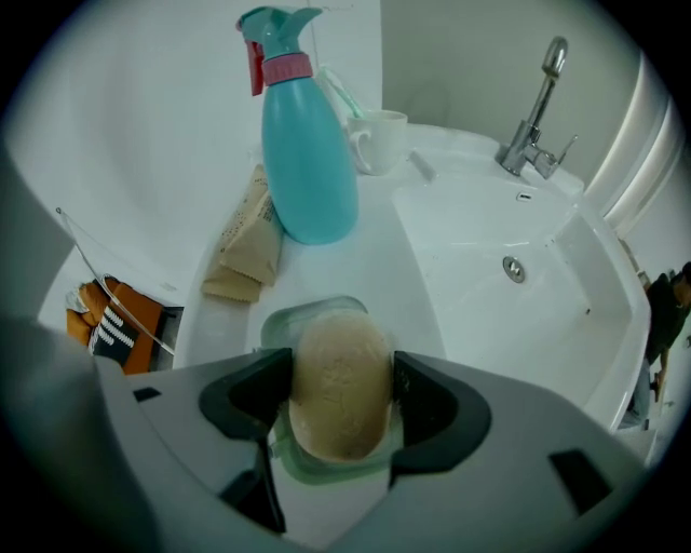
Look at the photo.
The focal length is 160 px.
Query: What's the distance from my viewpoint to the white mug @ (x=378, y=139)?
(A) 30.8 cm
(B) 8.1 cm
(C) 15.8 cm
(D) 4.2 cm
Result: (C) 15.8 cm
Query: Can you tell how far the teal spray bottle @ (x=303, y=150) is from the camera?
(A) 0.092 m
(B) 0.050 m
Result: (A) 0.092 m
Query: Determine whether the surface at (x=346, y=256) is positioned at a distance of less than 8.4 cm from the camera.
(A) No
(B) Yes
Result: (A) No
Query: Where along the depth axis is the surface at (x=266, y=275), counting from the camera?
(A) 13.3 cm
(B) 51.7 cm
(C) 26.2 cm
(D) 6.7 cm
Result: (A) 13.3 cm
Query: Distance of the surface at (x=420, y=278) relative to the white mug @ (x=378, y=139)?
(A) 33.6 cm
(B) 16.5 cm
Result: (B) 16.5 cm
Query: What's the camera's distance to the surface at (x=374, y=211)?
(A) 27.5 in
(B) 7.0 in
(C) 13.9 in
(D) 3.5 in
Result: (B) 7.0 in
